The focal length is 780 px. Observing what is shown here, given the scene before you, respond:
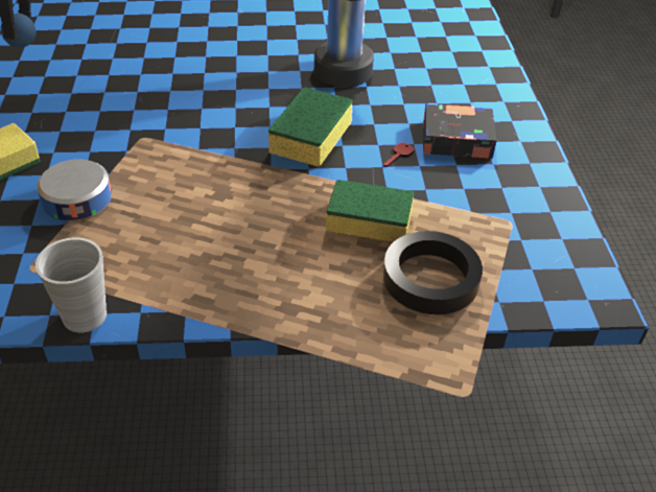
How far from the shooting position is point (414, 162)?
40.64 inches

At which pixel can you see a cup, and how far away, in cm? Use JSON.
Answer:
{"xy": [78, 295], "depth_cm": 75.7}

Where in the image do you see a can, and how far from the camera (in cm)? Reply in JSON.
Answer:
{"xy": [74, 190], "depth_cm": 91.5}

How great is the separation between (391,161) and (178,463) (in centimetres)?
73.1

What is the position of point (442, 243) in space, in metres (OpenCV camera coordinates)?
(0.129, -0.002, 0.889)

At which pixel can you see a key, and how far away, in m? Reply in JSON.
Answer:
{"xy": [401, 151], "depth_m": 1.042}

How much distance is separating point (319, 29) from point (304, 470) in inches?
30.49

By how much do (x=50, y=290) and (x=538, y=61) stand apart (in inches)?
81.17

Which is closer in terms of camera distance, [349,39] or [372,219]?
[372,219]

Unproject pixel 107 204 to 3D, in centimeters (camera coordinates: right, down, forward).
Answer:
(-27.1, -5.1, 94.4)

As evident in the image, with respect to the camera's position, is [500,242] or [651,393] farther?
[651,393]

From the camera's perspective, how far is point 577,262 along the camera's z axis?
905 mm

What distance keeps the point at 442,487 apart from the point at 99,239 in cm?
81.2

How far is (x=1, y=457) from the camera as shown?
1408 mm

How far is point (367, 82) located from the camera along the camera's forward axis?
1172 mm

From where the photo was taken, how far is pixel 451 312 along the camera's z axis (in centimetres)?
84.2

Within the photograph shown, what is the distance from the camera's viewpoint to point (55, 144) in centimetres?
103.8

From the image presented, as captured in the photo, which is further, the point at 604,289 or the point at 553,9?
the point at 553,9

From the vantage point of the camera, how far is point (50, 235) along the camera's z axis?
909 millimetres

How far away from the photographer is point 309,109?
1.048m
